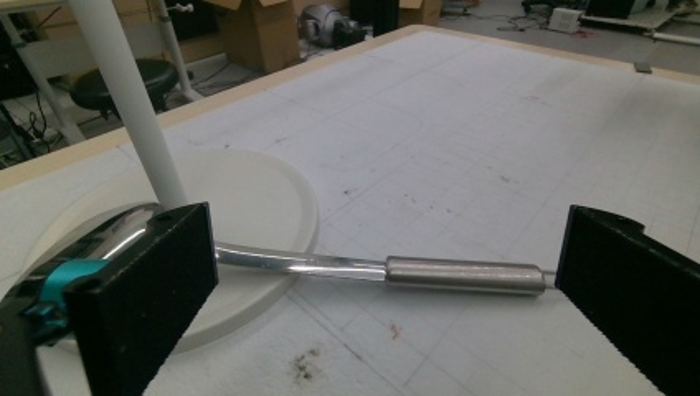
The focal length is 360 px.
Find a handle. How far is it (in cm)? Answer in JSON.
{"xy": [441, 274], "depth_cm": 22.9}
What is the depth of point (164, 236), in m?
0.070
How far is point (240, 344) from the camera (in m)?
0.212
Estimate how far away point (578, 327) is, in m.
0.215
